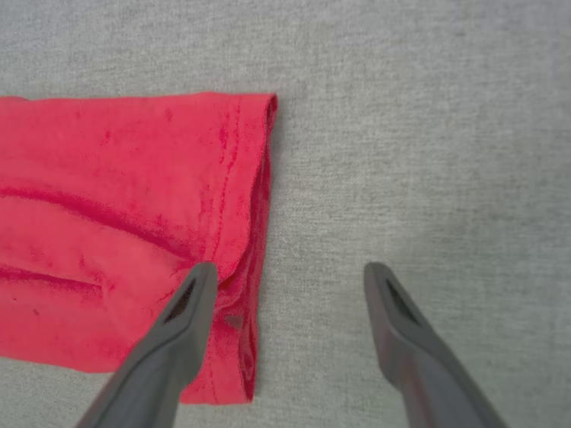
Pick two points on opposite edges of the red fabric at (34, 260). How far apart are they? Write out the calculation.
Real size ≈ 13.5 cm
Endpoints: (33, 360), (37, 100)
Size in the image = sqrt((37 - 33)^2 + (360 - 100)^2) = 260 px
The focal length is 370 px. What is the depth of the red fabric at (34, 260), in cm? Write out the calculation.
Depth = focal length * real size / size in the image = 370 * 13.5 / 260 = 19.2 cm
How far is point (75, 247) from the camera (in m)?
0.17
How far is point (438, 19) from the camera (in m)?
0.14
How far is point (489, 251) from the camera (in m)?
0.14
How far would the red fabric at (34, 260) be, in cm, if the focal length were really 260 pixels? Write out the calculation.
Depth = focal length * real size / size in the image = 260 * 13.5 / 260 = 13.5 cm
